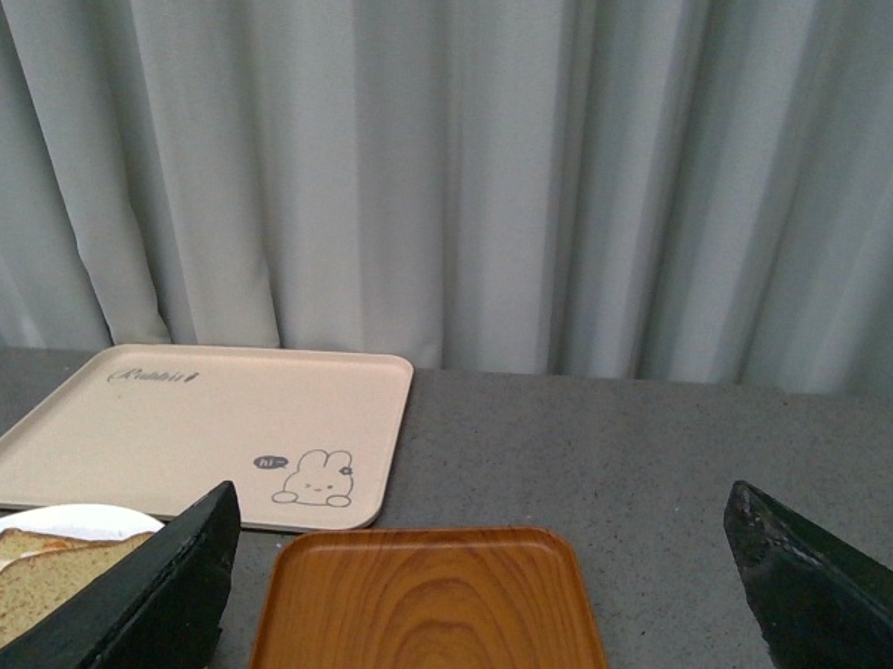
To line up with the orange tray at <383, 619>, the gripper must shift left.
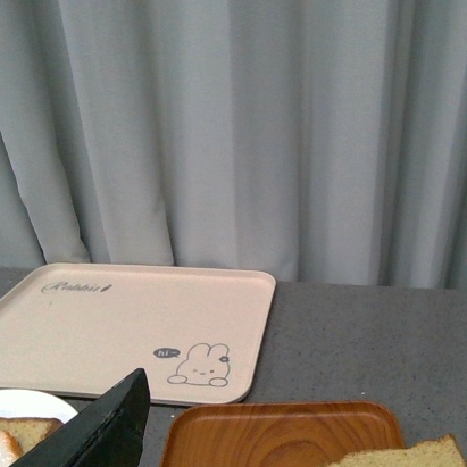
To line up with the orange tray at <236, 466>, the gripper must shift left.
